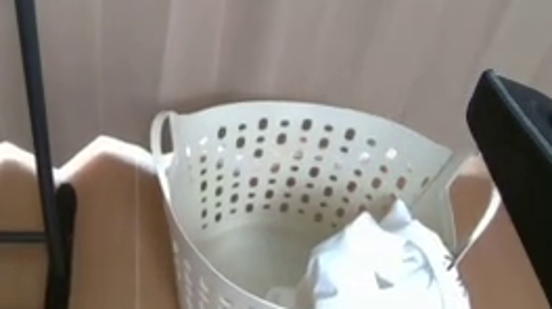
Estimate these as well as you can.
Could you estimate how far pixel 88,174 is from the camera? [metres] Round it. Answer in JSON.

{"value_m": 1.34}

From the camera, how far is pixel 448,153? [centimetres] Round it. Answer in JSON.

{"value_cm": 103}

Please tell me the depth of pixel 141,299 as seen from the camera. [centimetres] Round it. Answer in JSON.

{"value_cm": 116}

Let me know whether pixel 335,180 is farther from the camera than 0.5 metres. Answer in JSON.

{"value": true}

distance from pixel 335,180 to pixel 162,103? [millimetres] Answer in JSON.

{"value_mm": 350}

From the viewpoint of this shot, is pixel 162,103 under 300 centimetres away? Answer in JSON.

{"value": true}

